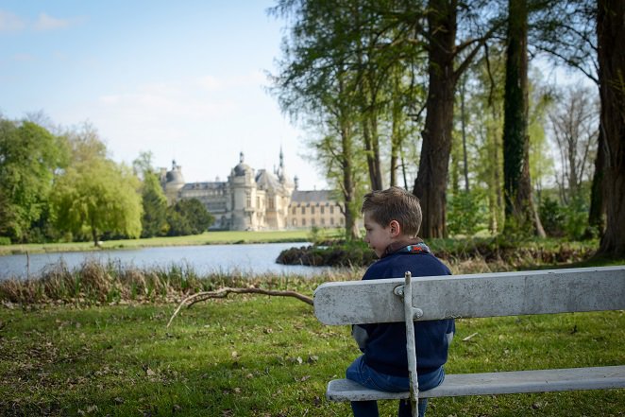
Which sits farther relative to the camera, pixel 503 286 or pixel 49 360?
pixel 49 360

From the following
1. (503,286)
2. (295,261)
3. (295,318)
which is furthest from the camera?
(295,261)

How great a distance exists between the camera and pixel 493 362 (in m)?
4.17

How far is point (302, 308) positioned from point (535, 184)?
97.1 ft

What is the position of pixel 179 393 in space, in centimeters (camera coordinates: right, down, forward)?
(-88, 123, 371)

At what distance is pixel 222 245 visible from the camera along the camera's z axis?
38344 mm

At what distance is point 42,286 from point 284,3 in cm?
790

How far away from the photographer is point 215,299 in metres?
8.21

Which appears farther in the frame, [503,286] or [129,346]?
[129,346]

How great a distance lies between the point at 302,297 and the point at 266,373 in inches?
60.5

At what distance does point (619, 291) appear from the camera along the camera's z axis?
202cm

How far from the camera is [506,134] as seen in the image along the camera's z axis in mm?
16438

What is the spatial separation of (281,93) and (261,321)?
8.29 m

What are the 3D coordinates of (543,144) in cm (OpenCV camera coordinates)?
(1226, -341, 2961)

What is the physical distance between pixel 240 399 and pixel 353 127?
22.5 meters

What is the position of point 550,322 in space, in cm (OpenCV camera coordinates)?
(239, 115, 559)

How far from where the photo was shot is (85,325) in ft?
20.8

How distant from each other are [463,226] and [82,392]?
13.0 metres

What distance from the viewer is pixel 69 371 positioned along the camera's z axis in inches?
172

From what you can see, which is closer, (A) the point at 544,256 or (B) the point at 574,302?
(B) the point at 574,302

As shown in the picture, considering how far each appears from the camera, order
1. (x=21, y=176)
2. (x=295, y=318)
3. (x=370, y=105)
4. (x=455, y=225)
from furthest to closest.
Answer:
(x=21, y=176) > (x=455, y=225) > (x=370, y=105) > (x=295, y=318)

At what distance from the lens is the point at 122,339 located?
5.48 meters

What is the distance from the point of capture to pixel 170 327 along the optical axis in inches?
237
